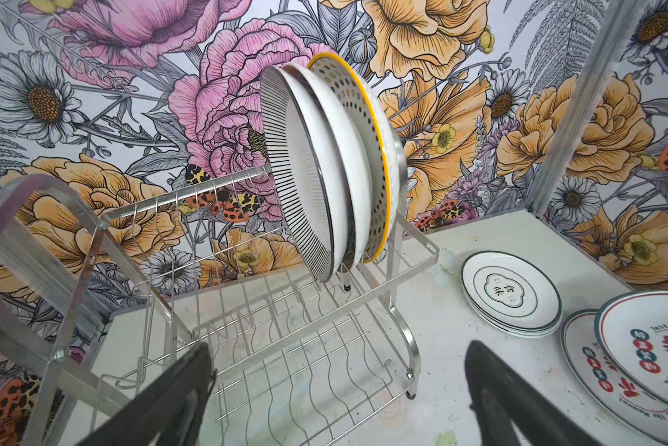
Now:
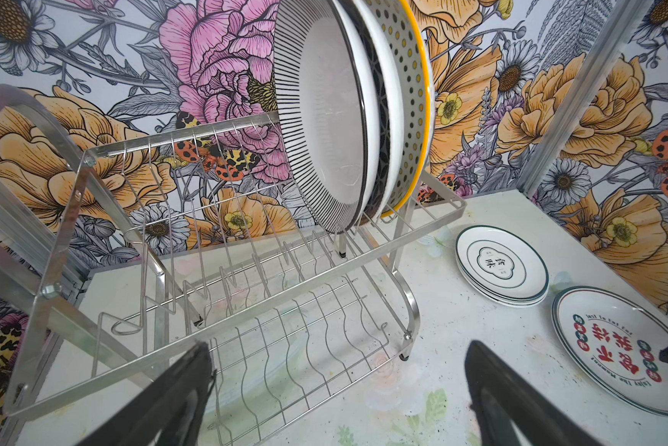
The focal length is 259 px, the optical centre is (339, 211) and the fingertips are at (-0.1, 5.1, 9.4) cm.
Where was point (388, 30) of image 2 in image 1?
[351, 93]
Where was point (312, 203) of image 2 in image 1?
[304, 248]
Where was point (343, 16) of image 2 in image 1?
[300, 98]
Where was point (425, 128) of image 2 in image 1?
[388, 186]
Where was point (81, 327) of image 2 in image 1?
[88, 385]
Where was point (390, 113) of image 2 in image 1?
[349, 180]
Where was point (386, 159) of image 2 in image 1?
[353, 218]
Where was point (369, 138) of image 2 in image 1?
[331, 204]
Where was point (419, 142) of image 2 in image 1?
[384, 199]
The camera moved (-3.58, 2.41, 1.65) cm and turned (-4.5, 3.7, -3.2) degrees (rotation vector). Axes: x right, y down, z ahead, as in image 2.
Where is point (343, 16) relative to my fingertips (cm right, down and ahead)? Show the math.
Match in image 1: (300, 98)
Lens distortion: small
Corrected for the turn = (300, 98) rotated by (4.5, -3.7, 3.2) degrees = (288, 69)
Disparity in x = 288 - 343 = -55 px
Pixels from centre = 288 - 339 = -51 px
Depth = (focal length * move right - pixels from centre * move ahead) / disparity = (259 * (-3.58) - (-51) * 1.65) / (-55) = (-927.22 - (-84.15)) / (-55) = -843.07 / (-55) = 15.3 cm
Right of the camera: about 0.2 cm
Down from the camera: about -10.7 cm
Offset = (right, down, depth) - fingertips = (0.2, -10.7, 15.3) - (-0.1, 5.1, 9.4) = (0.3, -15.8, 5.9) cm
Is that point where the fingertips would close? no
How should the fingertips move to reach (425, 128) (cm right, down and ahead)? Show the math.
Match in image 1: (388, 186)
Lens distortion: small
Corrected for the turn = (388, 186) rotated by (4.5, -3.7, 3.2) degrees = (373, 168)
Disparity in x = 373 - 425 = -52 px
Pixels from centre = 373 - 339 = 34 px
Depth = (focal length * move right - pixels from centre * move ahead) / disparity = (259 * (-3.58) - 34 * 1.65) / (-52) = (-927.22 - 56.1) / (-52) = -983.32 / (-52) = 18.9 cm
Right of the camera: about 6.3 cm
Down from the camera: about -5.6 cm
Offset = (right, down, depth) - fingertips = (6.3, -5.6, 18.9) - (-0.1, 5.1, 9.4) = (6.4, -10.7, 9.5) cm
Is that point where the fingertips would close? no
